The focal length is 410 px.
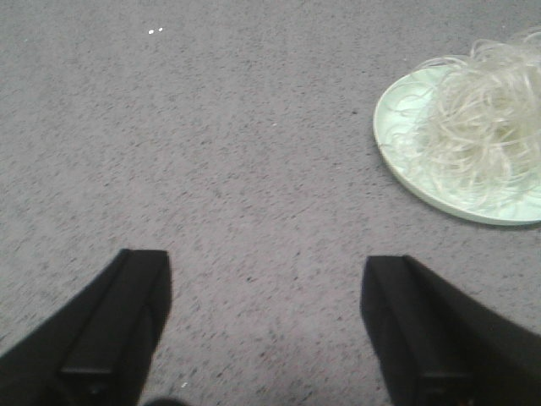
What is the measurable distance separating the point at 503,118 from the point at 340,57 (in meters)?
0.21

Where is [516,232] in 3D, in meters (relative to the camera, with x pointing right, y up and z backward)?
(0.184, -0.036, -0.313)

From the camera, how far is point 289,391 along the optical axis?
0.25m

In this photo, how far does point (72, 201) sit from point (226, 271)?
14.9 cm

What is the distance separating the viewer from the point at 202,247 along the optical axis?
31.5 centimetres

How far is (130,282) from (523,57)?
0.31 meters

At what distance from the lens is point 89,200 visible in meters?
0.35

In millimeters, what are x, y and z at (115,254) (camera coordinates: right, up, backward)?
(-117, -53, -313)

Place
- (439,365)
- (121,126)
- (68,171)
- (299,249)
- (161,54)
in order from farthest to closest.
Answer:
1. (161,54)
2. (121,126)
3. (68,171)
4. (299,249)
5. (439,365)

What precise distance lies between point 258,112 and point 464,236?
0.706 feet

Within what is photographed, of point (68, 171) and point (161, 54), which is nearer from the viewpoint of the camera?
point (68, 171)

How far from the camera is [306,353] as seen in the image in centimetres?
26.3

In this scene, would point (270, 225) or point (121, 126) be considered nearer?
point (270, 225)

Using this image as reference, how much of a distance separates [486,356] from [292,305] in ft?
0.72

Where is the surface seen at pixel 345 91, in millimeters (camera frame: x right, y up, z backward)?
(76, 94, -423)

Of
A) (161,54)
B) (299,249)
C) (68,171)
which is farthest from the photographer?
(161,54)

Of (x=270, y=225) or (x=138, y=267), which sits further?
(x=270, y=225)

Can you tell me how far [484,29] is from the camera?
48.6cm

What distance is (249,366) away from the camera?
26.0cm

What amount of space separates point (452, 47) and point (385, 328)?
44.9 cm

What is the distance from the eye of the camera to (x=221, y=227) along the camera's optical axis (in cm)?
32.5

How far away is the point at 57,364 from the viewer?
2.78 inches

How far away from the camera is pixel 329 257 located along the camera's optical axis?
0.30 meters
